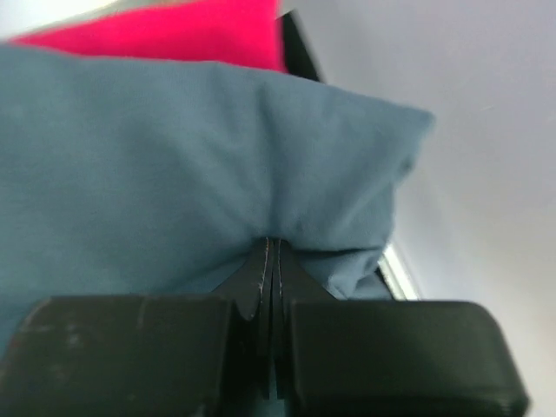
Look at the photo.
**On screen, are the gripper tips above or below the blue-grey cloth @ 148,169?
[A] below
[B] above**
[A] below

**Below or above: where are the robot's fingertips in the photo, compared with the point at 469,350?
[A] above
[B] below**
[A] above

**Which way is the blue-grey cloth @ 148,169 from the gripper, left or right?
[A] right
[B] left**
[B] left

